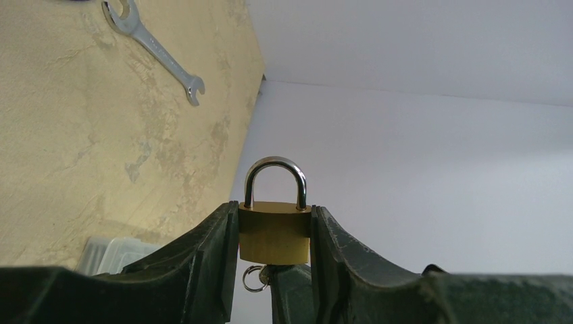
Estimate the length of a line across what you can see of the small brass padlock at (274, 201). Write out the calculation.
True size ≈ 5.2 cm
Edge pixels: (274, 156), (274, 264)
Apparent size = 264 - 156 = 108 px
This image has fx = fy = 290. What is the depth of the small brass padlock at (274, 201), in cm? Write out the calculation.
Depth = focal length · true size / apparent size = 290 · 5.2 / 108 = 14.0 cm
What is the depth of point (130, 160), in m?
0.37
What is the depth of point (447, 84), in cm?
78.5
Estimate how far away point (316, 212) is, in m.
0.13
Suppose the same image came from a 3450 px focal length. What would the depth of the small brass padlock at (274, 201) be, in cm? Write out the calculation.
Depth = focal length · true size / apparent size = 3450 · 5.2 / 108 = 166.1 cm
